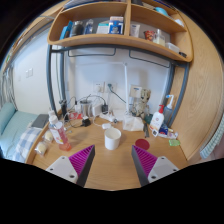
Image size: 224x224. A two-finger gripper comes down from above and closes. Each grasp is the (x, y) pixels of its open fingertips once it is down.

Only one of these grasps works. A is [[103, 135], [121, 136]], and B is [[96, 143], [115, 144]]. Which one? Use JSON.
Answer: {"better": "A", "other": "finger_hits_object"}

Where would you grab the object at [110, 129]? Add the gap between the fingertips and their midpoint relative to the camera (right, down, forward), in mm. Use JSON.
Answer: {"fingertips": [[103, 136], [121, 138]], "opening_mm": 90, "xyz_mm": [0, 124, 410]}

